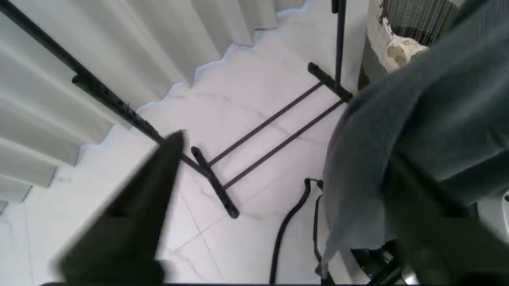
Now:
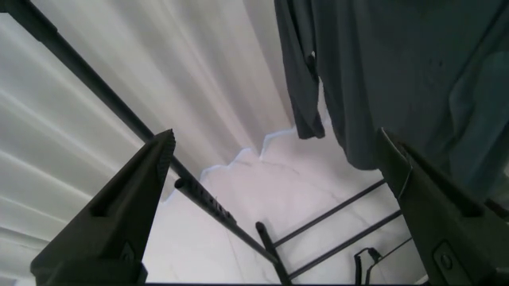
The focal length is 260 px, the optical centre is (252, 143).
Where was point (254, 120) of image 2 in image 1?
[181, 51]
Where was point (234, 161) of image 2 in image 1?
[167, 96]
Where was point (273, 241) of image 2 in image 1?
[208, 160]
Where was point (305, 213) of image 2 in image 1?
[236, 133]
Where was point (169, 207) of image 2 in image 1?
[105, 148]
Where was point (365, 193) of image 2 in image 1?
[288, 109]
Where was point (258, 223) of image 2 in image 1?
[193, 148]
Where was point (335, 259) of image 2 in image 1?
[263, 167]
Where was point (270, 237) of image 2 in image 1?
[205, 158]
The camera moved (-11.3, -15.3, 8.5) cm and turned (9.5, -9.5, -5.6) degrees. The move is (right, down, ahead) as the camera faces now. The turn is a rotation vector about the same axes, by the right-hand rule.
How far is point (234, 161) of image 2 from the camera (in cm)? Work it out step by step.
Same point in image 1: (167, 96)
Lens distortion: small
Corrected for the turn = (167, 96) rotated by (-9.5, 9.5, 5.6) degrees = (216, 135)
Disparity in y = 135 - 161 = -26 px
Pixels from centre = 135 - 143 = -8 px
Depth = (focal length · move down - pixels from centre · move ahead) / disparity = (260 · (-15.3) - (-8) · 8.5) / (-26) = (-3978 - (-68)) / (-26) = -3910 / (-26) = 150.4 cm
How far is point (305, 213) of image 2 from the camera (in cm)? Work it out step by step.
Same point in image 1: (236, 133)
Lens distortion: small
Corrected for the turn = (236, 133) rotated by (-9.5, 9.5, 5.6) degrees = (278, 177)
Disparity in y = 177 - 213 = -36 px
Pixels from centre = 177 - 143 = 34 px
Depth = (focal length · move down - pixels from centre · move ahead) / disparity = (260 · (-15.3) - 34 · 8.5) / (-36) = (-3978 - 289) / (-36) = -4267 / (-36) = 118.5 cm
